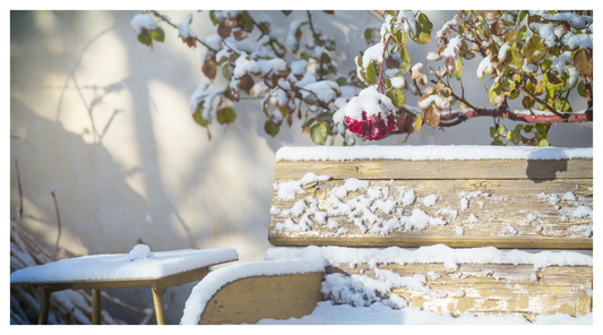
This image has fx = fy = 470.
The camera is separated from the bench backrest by 100 centimeters.
